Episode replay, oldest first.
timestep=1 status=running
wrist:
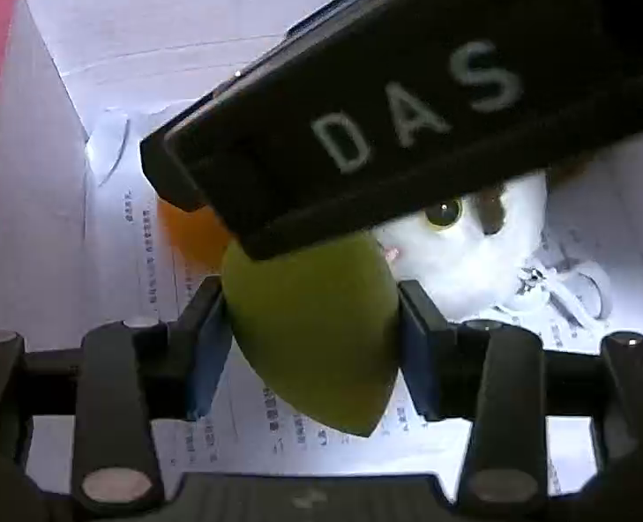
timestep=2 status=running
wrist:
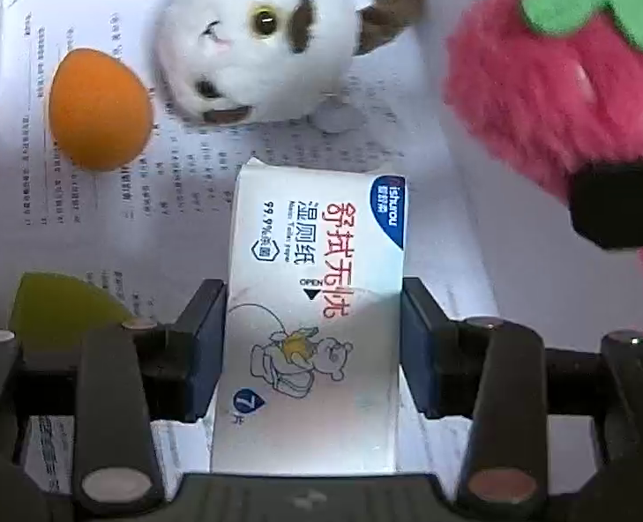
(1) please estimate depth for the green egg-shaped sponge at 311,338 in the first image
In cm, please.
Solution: Roughly 13.9 centimetres.
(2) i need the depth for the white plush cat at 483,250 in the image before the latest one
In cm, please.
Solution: 17.0 centimetres, roughly.
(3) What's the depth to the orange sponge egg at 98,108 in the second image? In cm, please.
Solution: The orange sponge egg at 98,108 in the second image sits about 22.4 centimetres away.
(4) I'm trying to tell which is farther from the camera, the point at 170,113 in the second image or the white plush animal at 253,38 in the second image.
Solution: The point at 170,113 in the second image is deeper.
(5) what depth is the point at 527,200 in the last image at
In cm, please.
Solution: It's about 24.5 centimetres away.
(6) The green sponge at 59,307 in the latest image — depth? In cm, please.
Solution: It's 20.0 centimetres away.
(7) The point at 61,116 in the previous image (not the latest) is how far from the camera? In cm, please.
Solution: The point at 61,116 in the previous image (not the latest) sits about 19.4 centimetres away.
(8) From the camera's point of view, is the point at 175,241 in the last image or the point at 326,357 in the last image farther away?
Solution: The point at 175,241 in the last image is the more distant one.
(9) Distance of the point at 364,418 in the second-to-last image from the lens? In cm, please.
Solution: 14.7 centimetres.
